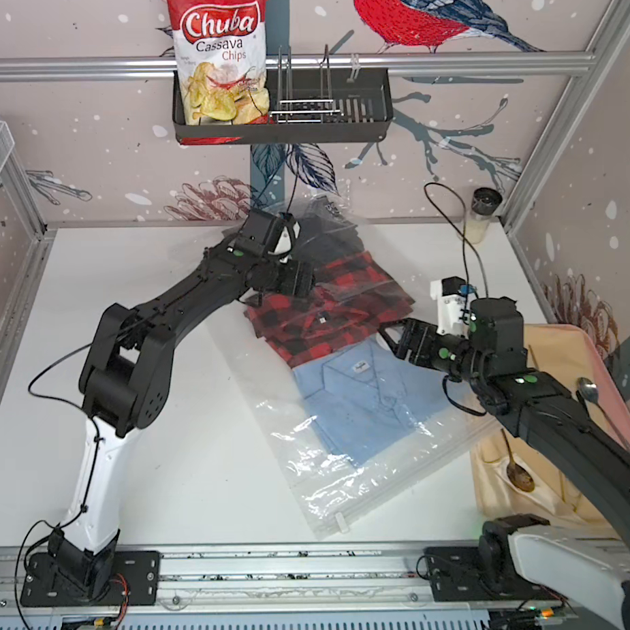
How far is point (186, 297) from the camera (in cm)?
63.9
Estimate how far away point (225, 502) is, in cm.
83.4
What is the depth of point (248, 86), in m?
0.885
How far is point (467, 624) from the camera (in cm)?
71.1
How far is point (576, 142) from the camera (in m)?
1.032
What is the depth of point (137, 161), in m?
1.158
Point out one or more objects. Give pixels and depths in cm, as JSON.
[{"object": "silver spoon", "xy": [589, 389], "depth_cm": 93.1}, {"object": "pepper grinder black cap", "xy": [485, 201], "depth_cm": 111.6}, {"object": "red Chuba cassava chips bag", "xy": [218, 26], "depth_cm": 83.1}]
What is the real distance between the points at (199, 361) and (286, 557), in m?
0.371
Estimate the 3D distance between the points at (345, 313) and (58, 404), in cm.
62.1
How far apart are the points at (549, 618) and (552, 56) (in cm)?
95.0
